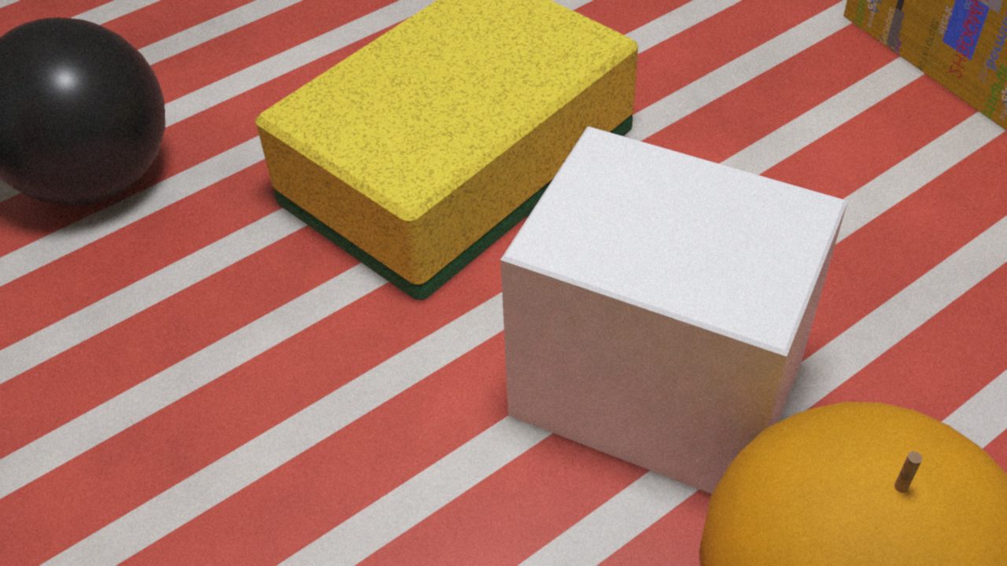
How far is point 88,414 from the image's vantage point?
0.292 metres

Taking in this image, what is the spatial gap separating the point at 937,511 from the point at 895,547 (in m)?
0.011

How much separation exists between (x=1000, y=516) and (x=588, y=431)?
10.2cm

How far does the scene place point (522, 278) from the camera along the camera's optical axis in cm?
24.2

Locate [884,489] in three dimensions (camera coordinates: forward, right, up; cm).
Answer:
(20.0, 7.0, -3.8)

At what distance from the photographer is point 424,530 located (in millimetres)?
266

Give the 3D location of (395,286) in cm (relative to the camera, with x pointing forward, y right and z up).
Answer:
(31.9, -3.2, -0.1)

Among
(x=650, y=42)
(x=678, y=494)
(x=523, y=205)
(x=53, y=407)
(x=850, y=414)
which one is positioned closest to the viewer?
(x=850, y=414)

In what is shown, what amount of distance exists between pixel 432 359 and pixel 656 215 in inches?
3.34

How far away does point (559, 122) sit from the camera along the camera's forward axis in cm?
32.2

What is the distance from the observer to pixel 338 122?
314 mm

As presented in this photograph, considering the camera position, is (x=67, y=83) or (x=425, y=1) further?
(x=425, y=1)

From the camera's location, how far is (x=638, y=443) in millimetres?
268

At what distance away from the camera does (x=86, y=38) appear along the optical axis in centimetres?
31.5

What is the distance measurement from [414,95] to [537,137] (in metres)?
0.039

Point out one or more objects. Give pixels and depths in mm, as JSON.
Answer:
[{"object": "ball", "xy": [75, 112], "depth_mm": 307}]

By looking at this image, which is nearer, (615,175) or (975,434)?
(615,175)

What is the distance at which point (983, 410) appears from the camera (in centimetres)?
28.4
